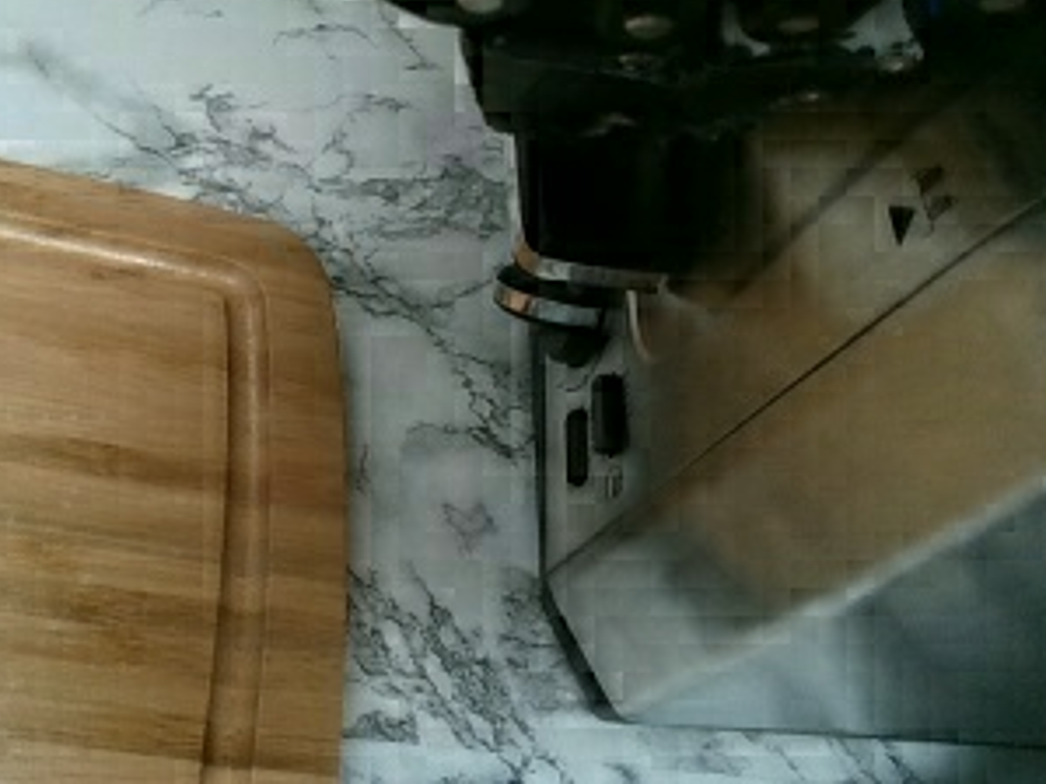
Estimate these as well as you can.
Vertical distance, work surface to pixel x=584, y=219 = 97 mm
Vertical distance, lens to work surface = 233 mm
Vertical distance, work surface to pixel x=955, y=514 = 127 mm
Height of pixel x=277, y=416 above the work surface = 18 mm
